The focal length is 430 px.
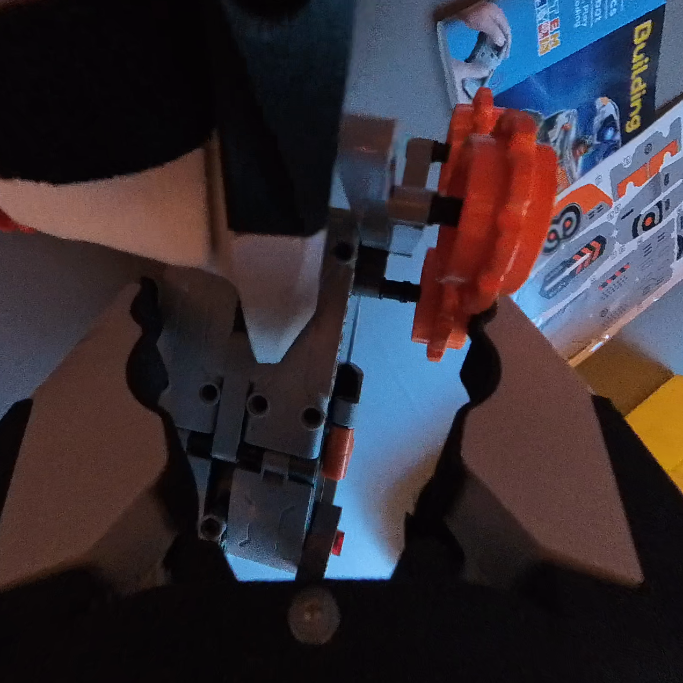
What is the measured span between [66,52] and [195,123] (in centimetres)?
1.5

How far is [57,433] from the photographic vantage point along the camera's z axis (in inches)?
3.03

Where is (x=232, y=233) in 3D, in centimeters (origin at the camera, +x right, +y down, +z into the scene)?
(-1.7, -1.7, 6.5)

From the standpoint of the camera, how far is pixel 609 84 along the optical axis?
0.216 metres

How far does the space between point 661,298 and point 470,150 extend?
306 millimetres

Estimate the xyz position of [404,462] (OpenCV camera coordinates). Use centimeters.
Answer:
(3.8, 7.2, 27.5)

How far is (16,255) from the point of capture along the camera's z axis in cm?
14.0

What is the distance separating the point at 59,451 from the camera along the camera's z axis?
74 mm

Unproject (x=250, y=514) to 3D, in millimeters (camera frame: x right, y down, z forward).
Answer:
(-28, 51, 134)

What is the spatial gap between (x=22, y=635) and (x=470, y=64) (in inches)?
8.58

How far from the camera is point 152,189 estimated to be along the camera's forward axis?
0.216 ft

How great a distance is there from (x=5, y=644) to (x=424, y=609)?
0.050 m

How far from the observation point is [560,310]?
0.276 meters

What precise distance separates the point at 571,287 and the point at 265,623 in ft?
0.898

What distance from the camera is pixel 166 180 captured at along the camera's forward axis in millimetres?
65

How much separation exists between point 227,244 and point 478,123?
8.4 centimetres

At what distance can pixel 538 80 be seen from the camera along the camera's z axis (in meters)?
0.196

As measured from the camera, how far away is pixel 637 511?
0.069 m
